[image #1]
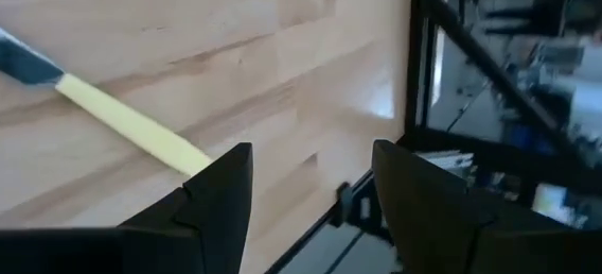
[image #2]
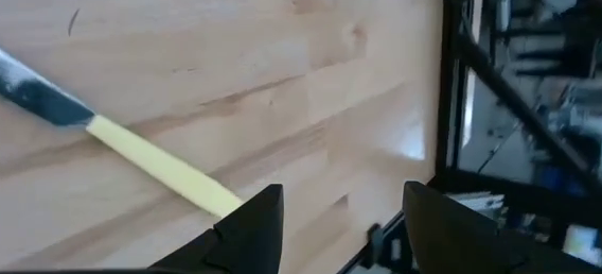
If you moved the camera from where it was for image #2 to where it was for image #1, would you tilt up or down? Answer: down
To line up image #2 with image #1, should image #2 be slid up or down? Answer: up
